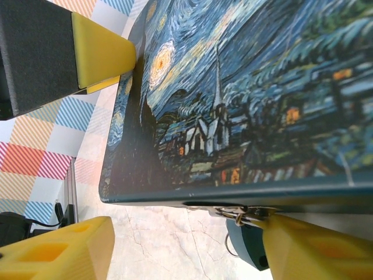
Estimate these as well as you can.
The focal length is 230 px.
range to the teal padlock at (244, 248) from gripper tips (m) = 0.03
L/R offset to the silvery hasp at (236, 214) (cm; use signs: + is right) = 2
